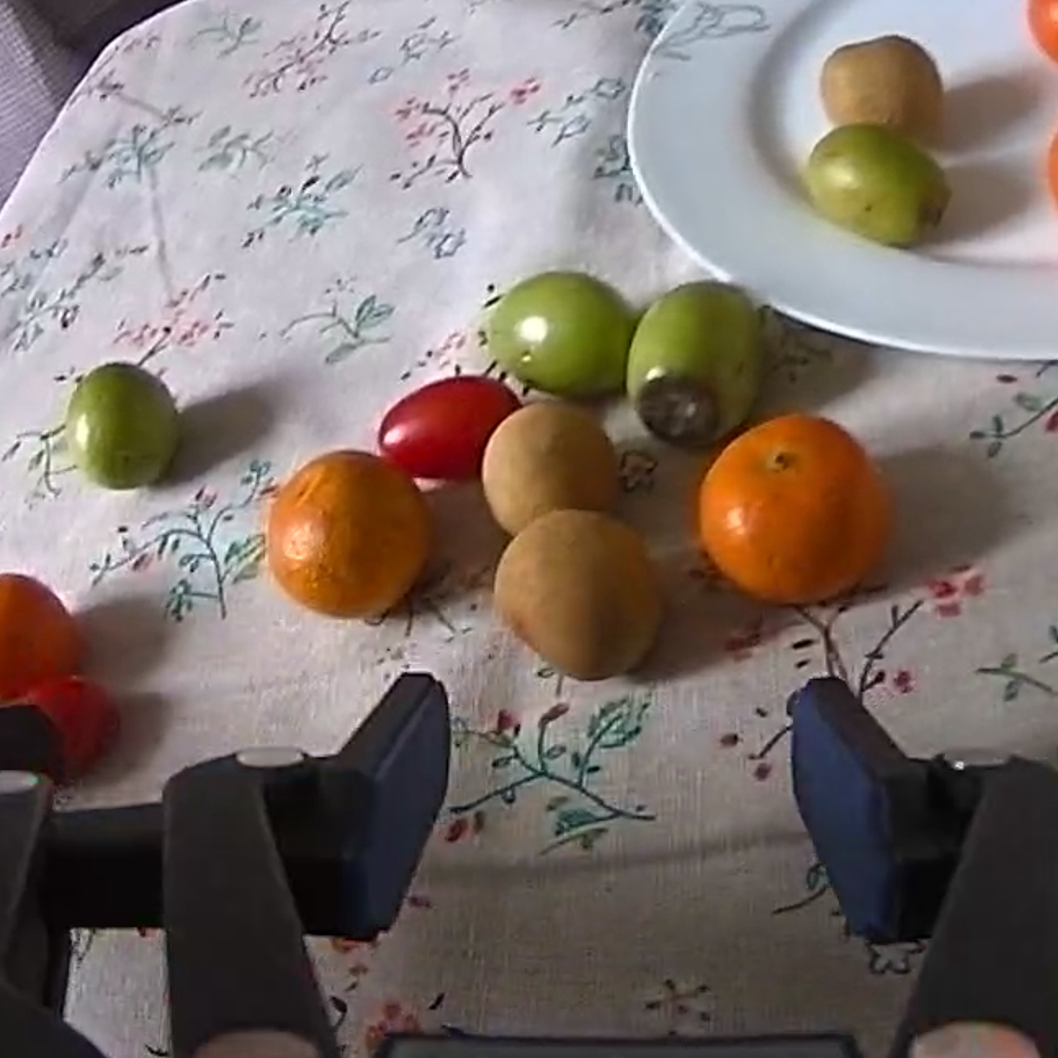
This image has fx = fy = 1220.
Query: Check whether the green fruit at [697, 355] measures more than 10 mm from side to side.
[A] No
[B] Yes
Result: B
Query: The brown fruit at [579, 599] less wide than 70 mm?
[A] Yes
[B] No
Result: A
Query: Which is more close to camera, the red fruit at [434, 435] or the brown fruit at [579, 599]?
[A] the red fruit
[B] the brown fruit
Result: B
